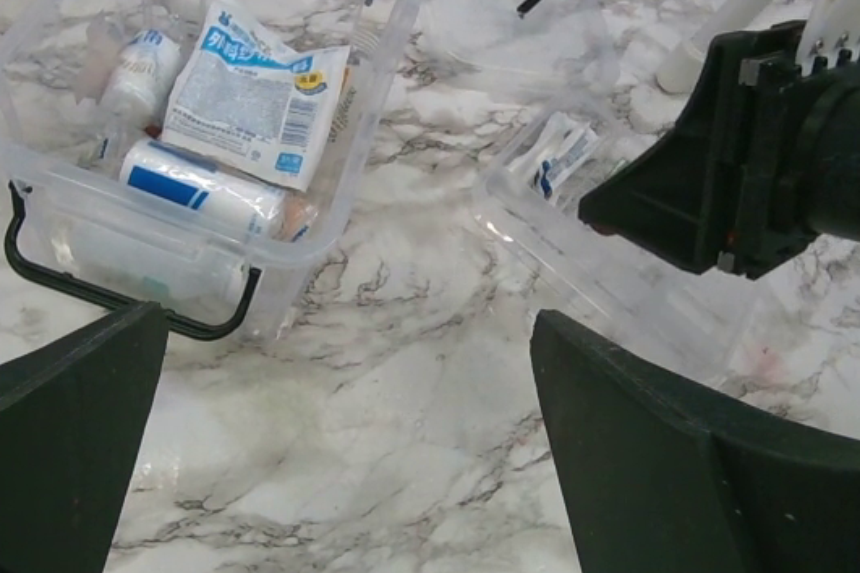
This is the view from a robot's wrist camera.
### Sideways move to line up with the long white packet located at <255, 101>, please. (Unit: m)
0.060 metres to the left

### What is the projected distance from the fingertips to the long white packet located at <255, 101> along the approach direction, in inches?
8.7 inches

